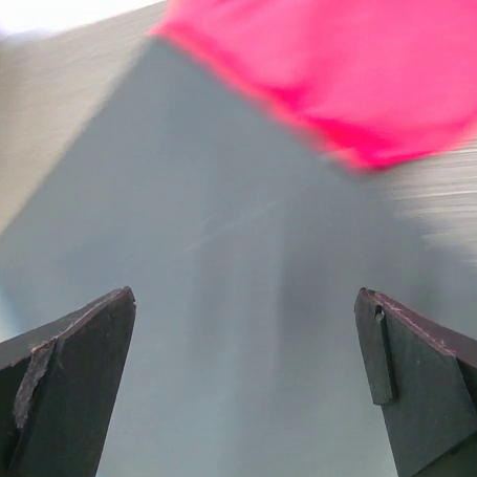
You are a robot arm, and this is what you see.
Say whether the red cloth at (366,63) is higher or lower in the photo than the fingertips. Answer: higher
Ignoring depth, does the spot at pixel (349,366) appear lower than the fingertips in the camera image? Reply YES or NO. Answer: YES
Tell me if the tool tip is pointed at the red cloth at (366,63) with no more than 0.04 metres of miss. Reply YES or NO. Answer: NO
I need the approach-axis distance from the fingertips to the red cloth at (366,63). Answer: 0.215 metres
